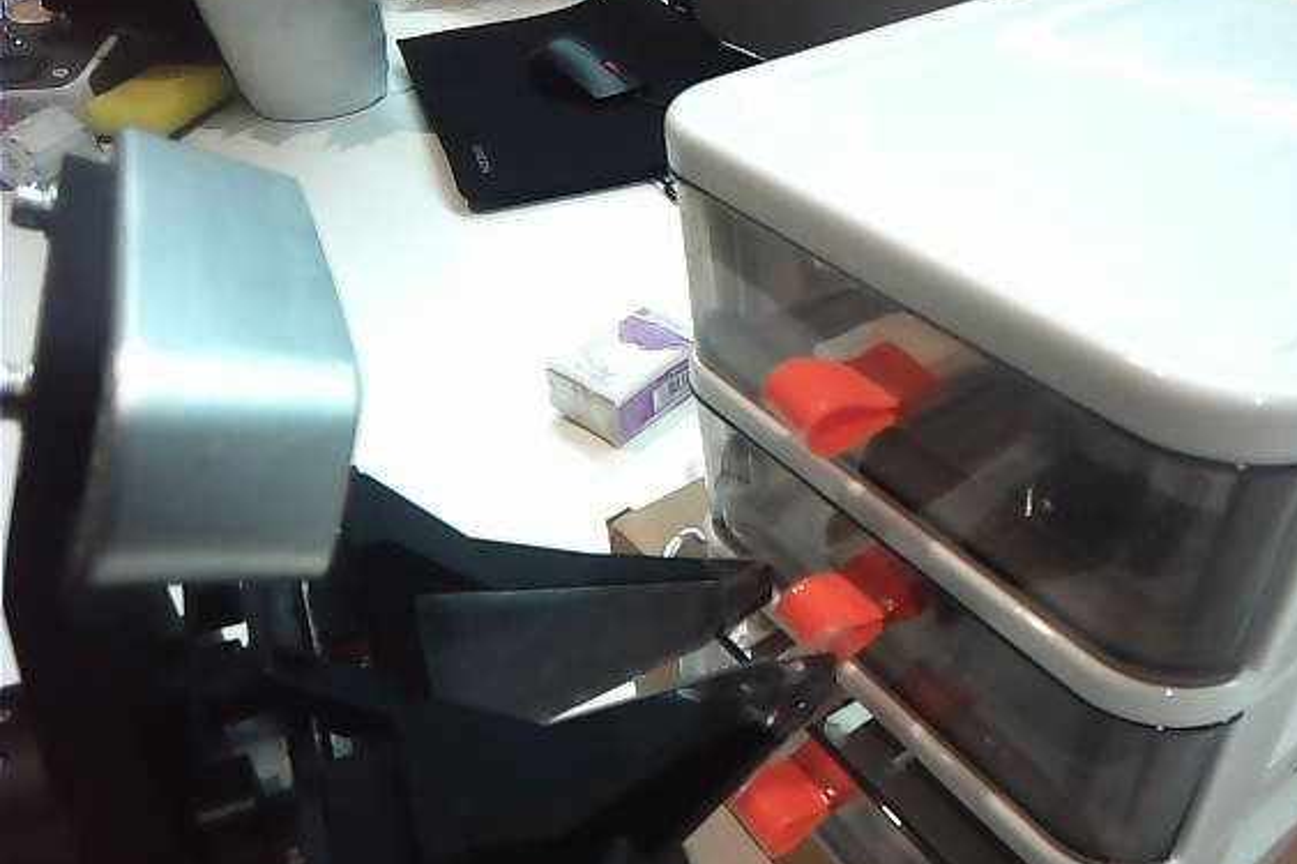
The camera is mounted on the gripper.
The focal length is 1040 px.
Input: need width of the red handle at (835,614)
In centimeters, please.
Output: 1.8 centimeters
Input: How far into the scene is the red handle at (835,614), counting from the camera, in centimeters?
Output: 20.0 centimeters
